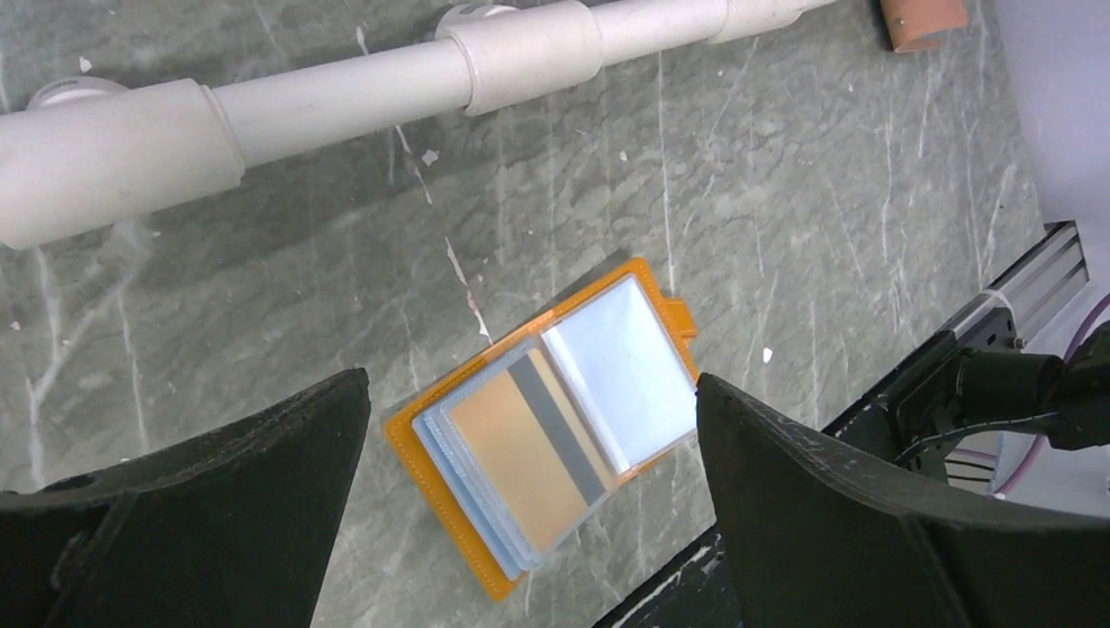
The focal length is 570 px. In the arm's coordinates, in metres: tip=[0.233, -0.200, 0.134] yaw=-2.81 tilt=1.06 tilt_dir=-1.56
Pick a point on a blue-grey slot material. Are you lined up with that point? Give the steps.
Blue-grey slot material: pixel (483, 526)
Where the gripper would land if lowered straight down: (406, 375)
Gap right in the picture ≈ 0.035 m
Gap up in the picture ≈ -0.069 m
Picture right, in the arm's axes = (cos(yaw), sin(yaw)) = (cos(-2.81), sin(-2.81)) = (-0.946, -0.326)
Picture up, in the arm's axes = (-sin(yaw), cos(yaw)) = (0.326, -0.946)
Move = gap right × picture right + gap up × picture up = 0.035 × (-0.946, -0.326) + (-0.069) × (0.326, -0.946) = (-0.056, 0.054) m
Goal = tip + move = (0.233, -0.200) + (-0.056, 0.054) = (0.177, -0.146) m
Length of the move = √((-0.056)² + 0.054²) = 0.078 m
Lined up (within 0.02 m)? 0.078 ≥ 0.02, so no
